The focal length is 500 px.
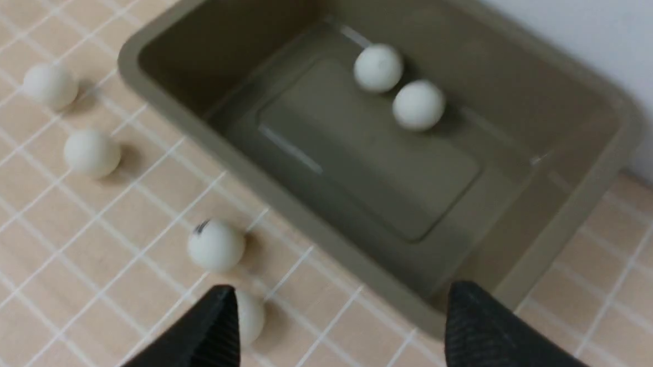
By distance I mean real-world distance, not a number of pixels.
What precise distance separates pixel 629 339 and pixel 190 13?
1.315 ft

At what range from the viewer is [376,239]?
393mm

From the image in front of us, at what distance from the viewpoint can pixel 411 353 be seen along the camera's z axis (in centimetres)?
36.0

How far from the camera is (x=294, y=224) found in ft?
1.012

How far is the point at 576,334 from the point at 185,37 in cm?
36.4

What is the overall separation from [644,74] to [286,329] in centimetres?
30.1

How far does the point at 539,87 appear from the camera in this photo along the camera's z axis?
0.371 metres

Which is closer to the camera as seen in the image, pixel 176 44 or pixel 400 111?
pixel 176 44

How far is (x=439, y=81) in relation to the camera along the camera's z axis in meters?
0.436

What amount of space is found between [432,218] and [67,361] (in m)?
0.288

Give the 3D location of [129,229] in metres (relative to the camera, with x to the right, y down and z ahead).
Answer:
(-0.156, 0.036, 0.400)

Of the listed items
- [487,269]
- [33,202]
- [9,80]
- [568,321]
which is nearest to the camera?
[487,269]

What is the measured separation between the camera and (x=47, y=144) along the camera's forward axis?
0.433 meters

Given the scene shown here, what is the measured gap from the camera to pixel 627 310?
376mm

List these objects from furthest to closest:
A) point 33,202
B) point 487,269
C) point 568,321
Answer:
point 33,202
point 568,321
point 487,269

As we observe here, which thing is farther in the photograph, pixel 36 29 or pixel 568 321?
pixel 36 29

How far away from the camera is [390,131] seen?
0.435 meters

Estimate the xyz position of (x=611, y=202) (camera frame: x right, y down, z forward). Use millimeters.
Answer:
(234, 16, 415)

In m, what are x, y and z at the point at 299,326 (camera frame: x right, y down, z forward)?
(-0.020, 0.105, 0.368)

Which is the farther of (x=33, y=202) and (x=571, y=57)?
(x=33, y=202)

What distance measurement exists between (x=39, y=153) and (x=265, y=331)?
0.813ft

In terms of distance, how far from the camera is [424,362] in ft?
1.175

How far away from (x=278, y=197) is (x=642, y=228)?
0.300 m
